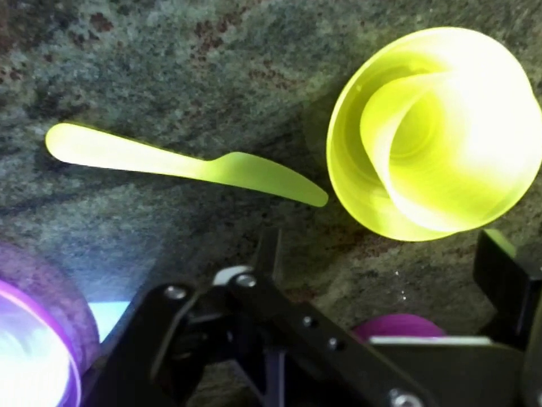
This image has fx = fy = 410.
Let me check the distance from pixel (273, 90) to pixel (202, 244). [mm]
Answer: Roughly 115 mm
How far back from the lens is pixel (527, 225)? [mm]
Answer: Roughly 305 mm
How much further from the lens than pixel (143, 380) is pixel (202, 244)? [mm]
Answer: Roughly 207 mm
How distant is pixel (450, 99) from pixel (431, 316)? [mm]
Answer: Roughly 177 mm
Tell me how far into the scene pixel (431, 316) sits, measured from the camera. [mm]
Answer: Roughly 331 mm
